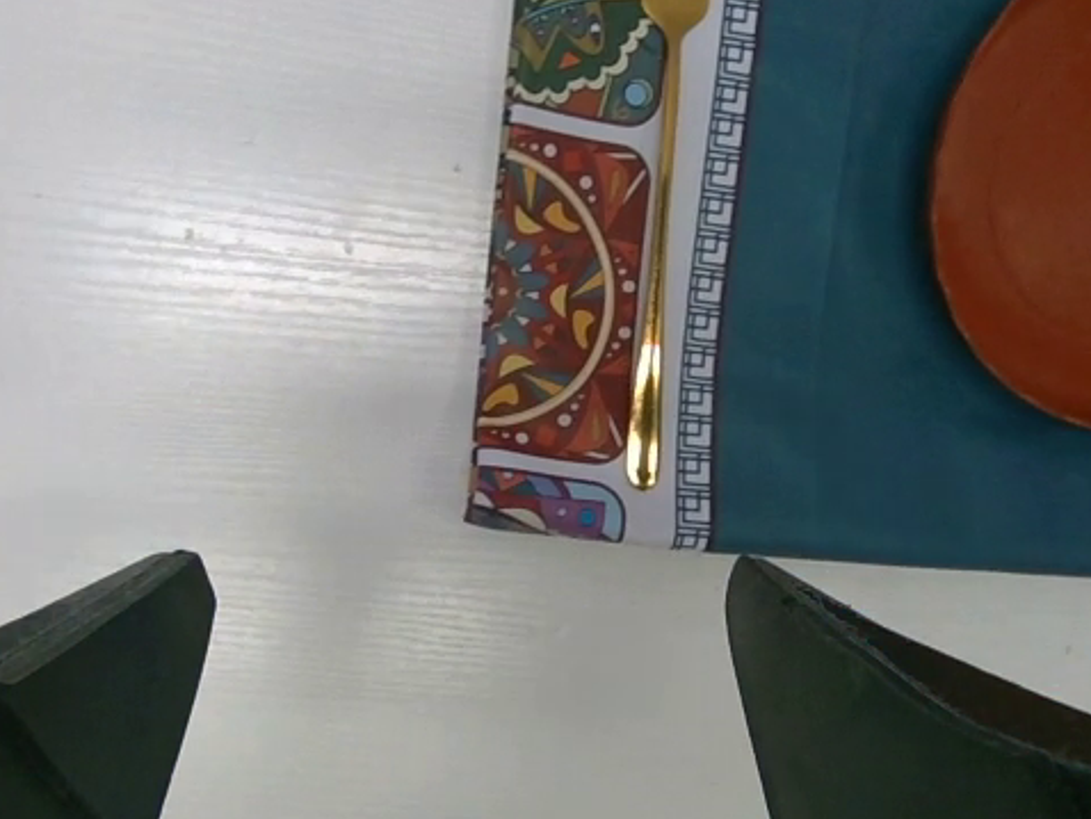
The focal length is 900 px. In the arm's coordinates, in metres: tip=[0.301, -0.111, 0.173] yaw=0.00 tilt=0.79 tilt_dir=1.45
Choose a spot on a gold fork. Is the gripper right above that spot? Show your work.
Gold fork: at (647, 391)
Going straight down, the gripper lands at: (431, 467)
Gap right in the image ≈ 0.073 m
Gap up in the image ≈ 0.027 m
Image right, in the arm's axes = (cos(yaw), sin(yaw)) = (cos(0.00), sin(0.00)) = (1.000, 0.000)
Image up, in the arm's axes = (-sin(yaw), cos(yaw)) = (0.000, 1.000)
Move = gap right * image right + gap up * image up = 0.073 * (1.000, 0.000) + 0.027 * (0.000, 1.000) = (0.073, 0.027) m
Target = tip + move = (0.301, -0.111) + (0.073, 0.027) = (0.374, -0.084) m
Distance to move = sqrt(0.073^2 + 0.027^2) = 0.078 m
Lined up (within 0.02 m)? 0.078 >= 0.02, so no
